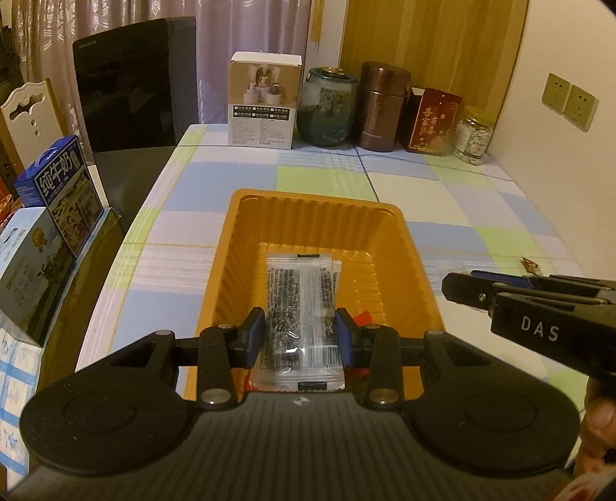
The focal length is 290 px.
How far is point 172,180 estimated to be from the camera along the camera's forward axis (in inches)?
18.11

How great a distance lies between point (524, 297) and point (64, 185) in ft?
2.879

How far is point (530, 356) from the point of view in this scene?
269 millimetres

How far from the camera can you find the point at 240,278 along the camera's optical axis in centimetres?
29.8

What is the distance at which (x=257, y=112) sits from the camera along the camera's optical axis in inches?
20.17

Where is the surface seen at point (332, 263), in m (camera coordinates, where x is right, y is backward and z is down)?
(0.019, -0.171, 0.011)

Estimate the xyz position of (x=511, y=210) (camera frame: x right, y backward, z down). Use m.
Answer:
(0.470, -0.514, -0.076)

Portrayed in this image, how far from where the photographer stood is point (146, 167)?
2.530ft

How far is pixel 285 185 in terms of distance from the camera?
479 millimetres

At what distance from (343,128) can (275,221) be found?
33.0 cm

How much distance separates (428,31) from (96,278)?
3.722 ft

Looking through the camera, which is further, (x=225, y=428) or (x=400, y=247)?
(x=400, y=247)

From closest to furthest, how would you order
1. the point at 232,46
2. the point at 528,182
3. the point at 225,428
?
1. the point at 225,428
2. the point at 528,182
3. the point at 232,46

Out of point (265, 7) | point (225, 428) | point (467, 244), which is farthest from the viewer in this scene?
point (265, 7)

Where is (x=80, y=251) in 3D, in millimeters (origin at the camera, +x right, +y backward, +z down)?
(-629, -651, 21)

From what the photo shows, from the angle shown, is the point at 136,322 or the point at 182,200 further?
the point at 182,200

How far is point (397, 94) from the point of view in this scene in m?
0.532

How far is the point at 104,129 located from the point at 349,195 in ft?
2.413

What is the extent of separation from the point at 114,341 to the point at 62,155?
2.035 ft

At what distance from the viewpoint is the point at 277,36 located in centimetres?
114.1

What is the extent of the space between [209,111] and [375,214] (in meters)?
1.381

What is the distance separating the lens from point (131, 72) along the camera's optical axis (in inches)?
22.04

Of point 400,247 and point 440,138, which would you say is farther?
point 440,138
